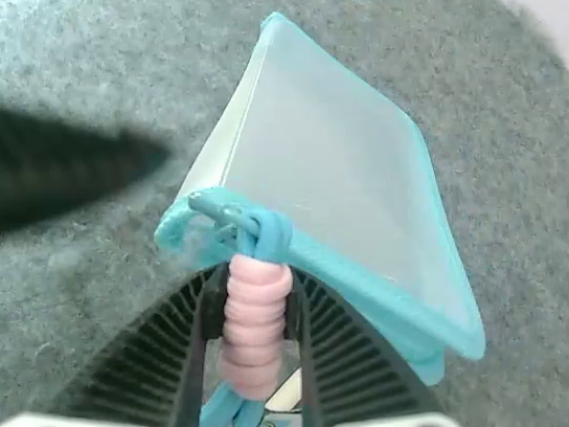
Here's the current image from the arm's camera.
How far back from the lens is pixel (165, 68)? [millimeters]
It's roughly 312 mm from the lens.
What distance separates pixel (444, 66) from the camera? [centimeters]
Pixel (444, 66) sits about 36.2 cm away.
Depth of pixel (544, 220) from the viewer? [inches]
That's 13.5 in.
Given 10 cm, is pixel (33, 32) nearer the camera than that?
No
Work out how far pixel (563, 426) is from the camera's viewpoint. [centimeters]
29.9 cm or so.
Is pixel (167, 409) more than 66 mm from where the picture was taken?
Yes
